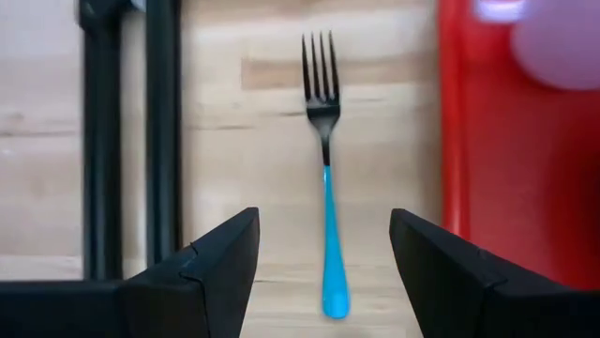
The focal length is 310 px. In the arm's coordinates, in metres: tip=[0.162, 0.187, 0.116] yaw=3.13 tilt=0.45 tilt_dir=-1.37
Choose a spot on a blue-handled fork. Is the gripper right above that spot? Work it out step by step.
Blue-handled fork: pixel (325, 169)
Where the gripper would land: (332, 211)
Offset right in the image ~ -0.005 m
Offset up in the image ~ 0.031 m
Image right, in the arm's axes = (cos(yaw), sin(yaw)) = (cos(3.13), sin(3.13)) = (-1.000, 0.012)
Image up, in the arm's axes = (-sin(yaw), cos(yaw)) = (-0.012, -1.000)
Move = offset right * image right + offset up * image up = -0.005 * (-1.000, 0.012) + 0.031 * (-0.012, -1.000) = (0.005, -0.031) m
New position = tip + move = (0.162, 0.187) + (0.005, -0.031) = (0.167, 0.156) m
Length of the move = sqrt(0.005**2 + (-0.031)**2) = 0.031 m
Lined up (within 0.02 m)? 0.031 >= 0.02, so no
